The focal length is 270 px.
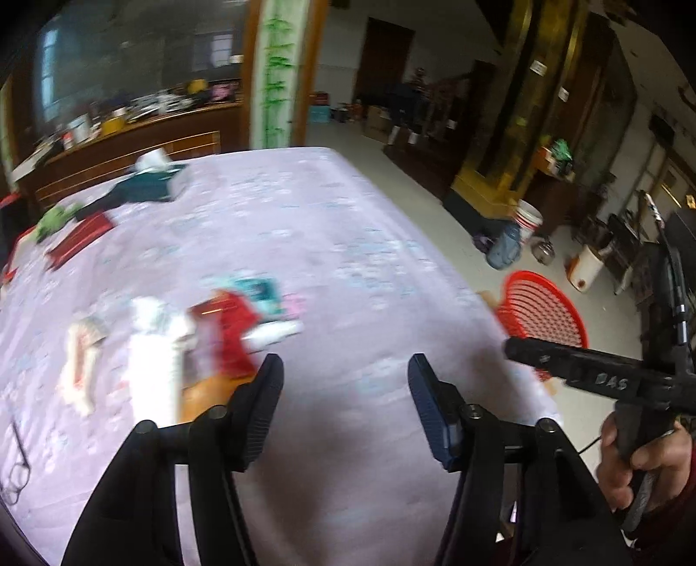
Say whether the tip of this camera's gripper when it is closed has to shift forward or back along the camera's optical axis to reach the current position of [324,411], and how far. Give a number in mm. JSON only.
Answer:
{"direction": "forward", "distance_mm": 112}

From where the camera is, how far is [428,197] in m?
2.347

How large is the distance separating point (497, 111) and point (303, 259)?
2.038m

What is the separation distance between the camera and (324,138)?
3110 millimetres

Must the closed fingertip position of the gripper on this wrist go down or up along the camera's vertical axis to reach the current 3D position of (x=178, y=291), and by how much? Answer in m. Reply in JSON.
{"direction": "up", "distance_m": 0.033}

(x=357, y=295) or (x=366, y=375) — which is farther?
(x=357, y=295)

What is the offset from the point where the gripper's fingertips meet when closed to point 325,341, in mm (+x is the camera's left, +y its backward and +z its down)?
(24, -166, 24)

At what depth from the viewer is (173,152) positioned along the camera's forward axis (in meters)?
0.802

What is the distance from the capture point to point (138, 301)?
24.7 cm

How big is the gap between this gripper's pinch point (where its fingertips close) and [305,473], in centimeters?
15.0

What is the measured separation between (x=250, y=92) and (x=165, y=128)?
0.369 meters

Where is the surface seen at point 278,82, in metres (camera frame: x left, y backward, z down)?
(0.308, -0.911, -0.935)

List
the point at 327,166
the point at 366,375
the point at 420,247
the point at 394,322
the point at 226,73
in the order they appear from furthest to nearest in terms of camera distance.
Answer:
the point at 226,73 → the point at 327,166 → the point at 420,247 → the point at 394,322 → the point at 366,375

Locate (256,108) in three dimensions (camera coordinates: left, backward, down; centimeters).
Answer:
(41.3, -97.2, -83.1)

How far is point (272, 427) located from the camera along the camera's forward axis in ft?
0.729

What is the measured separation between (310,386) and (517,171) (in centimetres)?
217.2

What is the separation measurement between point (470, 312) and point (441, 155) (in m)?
2.798

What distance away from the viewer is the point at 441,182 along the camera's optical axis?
2.370 m

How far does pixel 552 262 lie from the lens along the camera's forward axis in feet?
6.802

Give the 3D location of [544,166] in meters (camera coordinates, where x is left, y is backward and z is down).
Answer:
(-1.609, -1.563, -1.000)

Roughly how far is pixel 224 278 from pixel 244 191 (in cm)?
25.0

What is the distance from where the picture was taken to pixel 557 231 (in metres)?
2.660

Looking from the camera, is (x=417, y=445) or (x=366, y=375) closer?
(x=417, y=445)

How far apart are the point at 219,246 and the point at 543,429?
42.4 cm

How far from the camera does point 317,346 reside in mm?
292

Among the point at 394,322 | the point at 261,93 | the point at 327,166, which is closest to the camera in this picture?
the point at 394,322

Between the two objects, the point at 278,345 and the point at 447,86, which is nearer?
the point at 278,345
